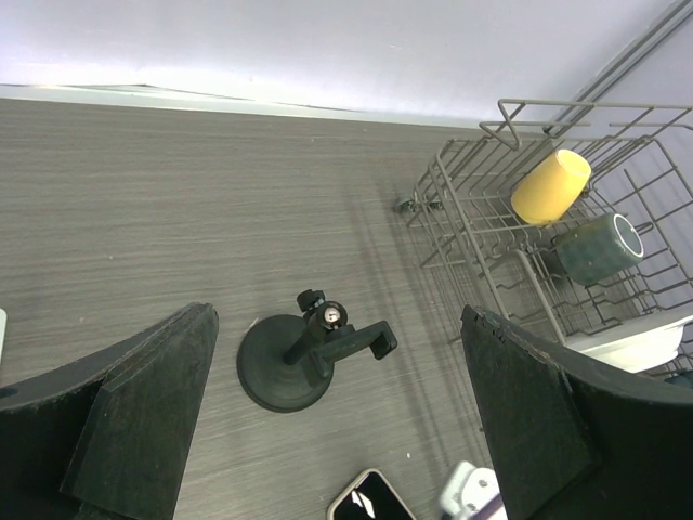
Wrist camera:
Measured from the fingertips, the phone located at column 369, row 498 is 38.8cm away.
